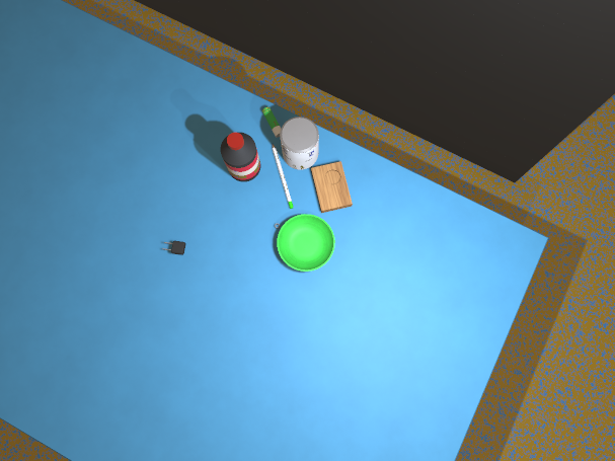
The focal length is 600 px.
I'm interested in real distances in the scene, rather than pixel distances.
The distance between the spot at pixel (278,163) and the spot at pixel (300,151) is 11.2 centimetres.
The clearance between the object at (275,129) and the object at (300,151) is 1.7 centimetres.
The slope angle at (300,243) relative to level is 0 degrees.
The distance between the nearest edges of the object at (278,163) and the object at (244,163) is 3.1 centimetres.
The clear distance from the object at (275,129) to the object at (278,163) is 1.4 centimetres.
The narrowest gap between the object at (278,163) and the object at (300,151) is 0.9 centimetres.
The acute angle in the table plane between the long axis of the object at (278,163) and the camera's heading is 14 degrees.
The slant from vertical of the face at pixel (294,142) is 90 degrees.
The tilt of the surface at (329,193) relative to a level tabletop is 0 degrees.
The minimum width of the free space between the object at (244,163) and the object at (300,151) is 4.8 centimetres.
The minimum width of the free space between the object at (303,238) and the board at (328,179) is 1.7 centimetres.
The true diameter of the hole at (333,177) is 3.1 centimetres.
